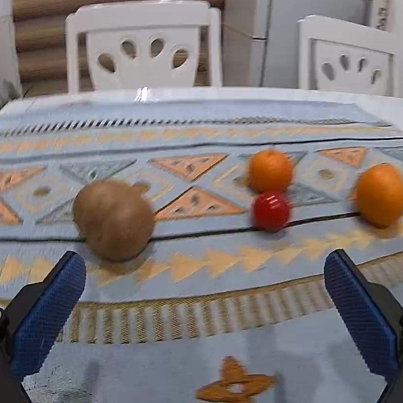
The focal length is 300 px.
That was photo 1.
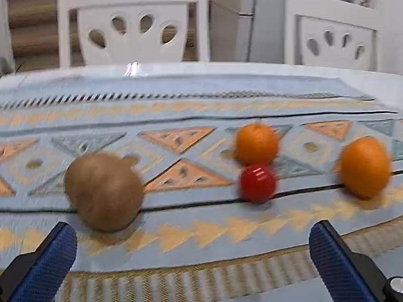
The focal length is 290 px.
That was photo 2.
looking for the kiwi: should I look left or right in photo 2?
left
